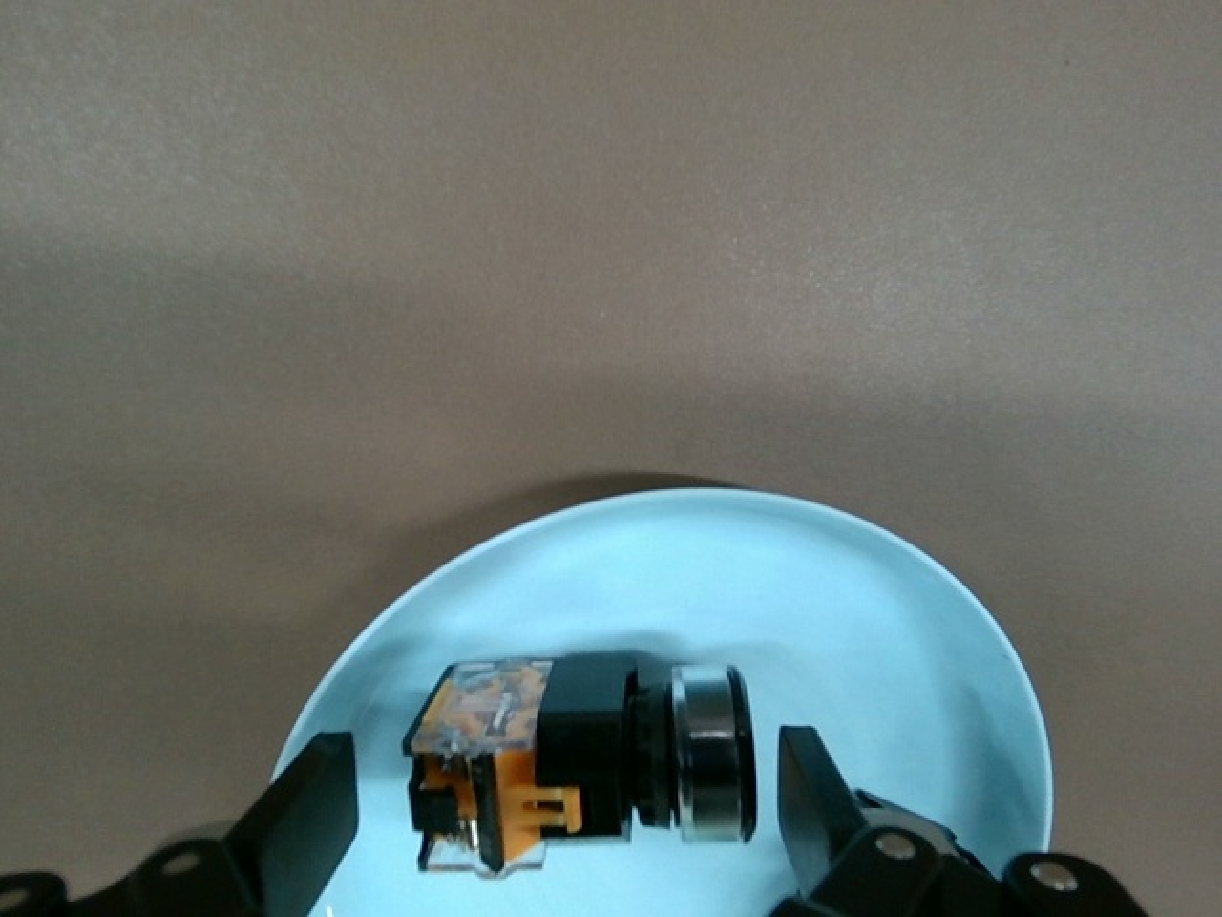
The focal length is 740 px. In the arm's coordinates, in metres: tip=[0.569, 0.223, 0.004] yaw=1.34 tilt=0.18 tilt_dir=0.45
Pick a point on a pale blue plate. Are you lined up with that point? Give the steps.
Pale blue plate: pixel (860, 612)
Spot straight below the gripper: (570, 747)
Error right in the image ≈ 0.071 m
Error up in the image ≈ 0.023 m
Image right, in the arm's axes = (cos(yaw), sin(yaw)) = (cos(1.34), sin(1.34)) = (0.229, 0.973)
Image up, in the arm's axes = (-sin(yaw), cos(yaw)) = (-0.973, 0.229)
Move = error right · image right + error up · image up = 0.071 · (0.229, 0.973) + 0.023 · (-0.973, 0.229) = (-0.006, 0.074) m
Target = tip + move = (0.569, 0.223) + (-0.006, 0.074) = (0.563, 0.297) m
Length of the move = √((-0.006)² + 0.074²) = 0.074 m
Lined up (within 0.02 m)? 0.074 ≥ 0.02, so no
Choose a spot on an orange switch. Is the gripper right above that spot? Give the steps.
Orange switch: pixel (575, 767)
Spot straight below the gripper: (570, 747)
Error right in the image ≈ 0.000 m
Error up in the image ≈ 0.011 m (measured parallel to the ground, though from here the point appears below the landing spot)
Image right, in the arm's axes = (cos(yaw), sin(yaw)) = (cos(1.34), sin(1.34)) = (0.229, 0.973)
Image up, in the arm's axes = (-sin(yaw), cos(yaw)) = (-0.973, 0.229)
Move = error right · image right + error up · image up = 0.000 · (0.229, 0.973) + 0.011 · (-0.973, 0.229) = (-0.011, 0.003) m
Target = tip + move = (0.569, 0.223) + (-0.011, 0.003) = (0.558, 0.226) m
Length of the move = √((-0.011)² + 0.003²) = 0.011 m
Lined up (within 0.02 m)? 0.011 < 0.02, so yes
